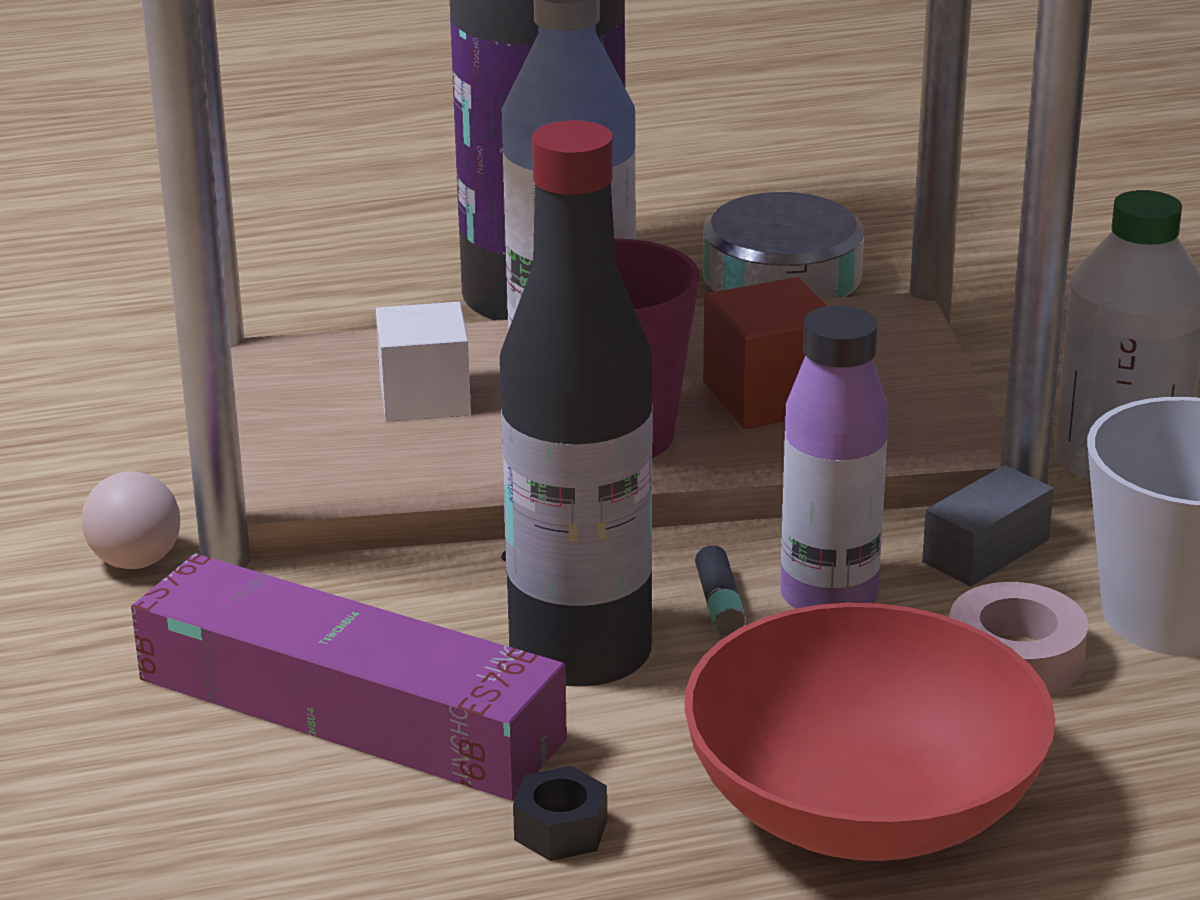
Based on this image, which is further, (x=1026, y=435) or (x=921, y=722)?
(x=1026, y=435)

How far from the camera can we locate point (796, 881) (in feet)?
3.06

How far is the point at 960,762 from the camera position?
981 mm

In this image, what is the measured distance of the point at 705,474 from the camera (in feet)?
3.77

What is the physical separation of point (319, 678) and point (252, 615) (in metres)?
0.04

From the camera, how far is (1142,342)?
1.13 meters

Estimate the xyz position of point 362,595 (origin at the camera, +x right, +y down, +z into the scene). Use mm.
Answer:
(-103, 63, 1099)

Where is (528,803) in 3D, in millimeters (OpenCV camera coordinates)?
(-27, 132, 946)

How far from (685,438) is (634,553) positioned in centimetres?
16.9

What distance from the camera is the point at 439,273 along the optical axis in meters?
1.37

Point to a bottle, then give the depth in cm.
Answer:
[834,464], 104.2 cm

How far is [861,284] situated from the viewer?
4.440 ft

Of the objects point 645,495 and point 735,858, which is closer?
point 735,858

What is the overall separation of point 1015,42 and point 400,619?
0.80 m

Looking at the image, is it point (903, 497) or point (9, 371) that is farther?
point (9, 371)

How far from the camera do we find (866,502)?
1056 millimetres

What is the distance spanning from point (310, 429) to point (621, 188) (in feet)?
0.60

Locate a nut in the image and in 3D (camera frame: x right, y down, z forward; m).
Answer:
(560, 813), at (-0.015, 0.135, 0.940)

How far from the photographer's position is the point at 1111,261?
1.13 m
